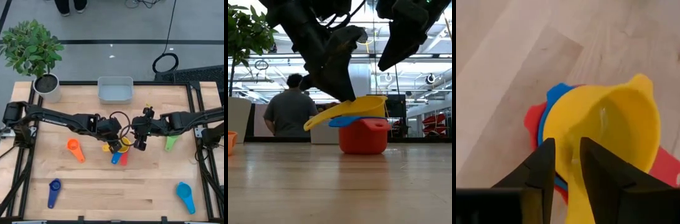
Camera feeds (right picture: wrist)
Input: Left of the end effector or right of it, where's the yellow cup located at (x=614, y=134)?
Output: In this image, the yellow cup located at (x=614, y=134) sits on the gripper's right.
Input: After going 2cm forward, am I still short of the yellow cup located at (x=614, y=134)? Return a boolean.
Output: True
